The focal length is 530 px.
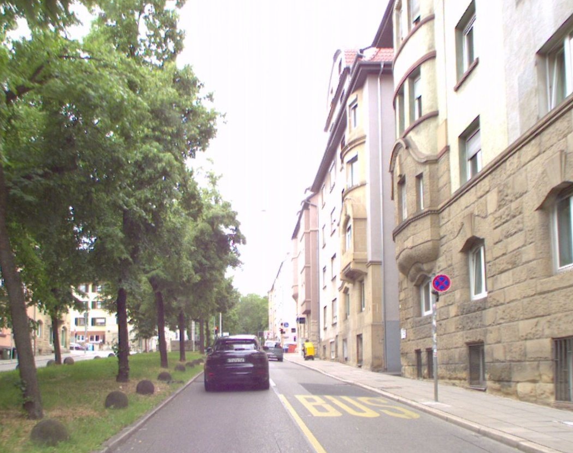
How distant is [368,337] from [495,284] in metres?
13.5

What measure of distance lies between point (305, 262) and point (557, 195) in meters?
39.0

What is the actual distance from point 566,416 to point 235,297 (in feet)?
152

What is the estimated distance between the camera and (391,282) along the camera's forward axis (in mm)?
26986

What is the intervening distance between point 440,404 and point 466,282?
5.13 metres

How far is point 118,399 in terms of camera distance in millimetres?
10395

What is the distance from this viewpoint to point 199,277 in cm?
2172

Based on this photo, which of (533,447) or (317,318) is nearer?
(533,447)

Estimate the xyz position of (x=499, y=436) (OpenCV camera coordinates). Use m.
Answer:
(3.26, 3.18, 8.02)

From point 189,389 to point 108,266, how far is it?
4742 millimetres

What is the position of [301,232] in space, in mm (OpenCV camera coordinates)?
(1326, 847, 54623)

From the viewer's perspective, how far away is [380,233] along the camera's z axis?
2760 centimetres

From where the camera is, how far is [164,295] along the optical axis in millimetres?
25931

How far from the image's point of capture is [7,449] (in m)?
5.66

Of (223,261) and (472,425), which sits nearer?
(472,425)

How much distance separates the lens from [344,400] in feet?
42.5

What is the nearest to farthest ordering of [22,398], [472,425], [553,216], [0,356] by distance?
[472,425], [22,398], [553,216], [0,356]

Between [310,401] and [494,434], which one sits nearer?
[494,434]

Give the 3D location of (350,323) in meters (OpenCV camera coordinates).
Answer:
(3.74, 5.76, 31.78)

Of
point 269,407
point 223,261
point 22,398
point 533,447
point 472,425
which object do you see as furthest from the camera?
point 223,261

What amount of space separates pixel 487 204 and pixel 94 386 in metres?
11.2

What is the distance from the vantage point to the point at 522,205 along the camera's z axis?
12.9m

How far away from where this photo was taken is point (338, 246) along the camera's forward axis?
120ft
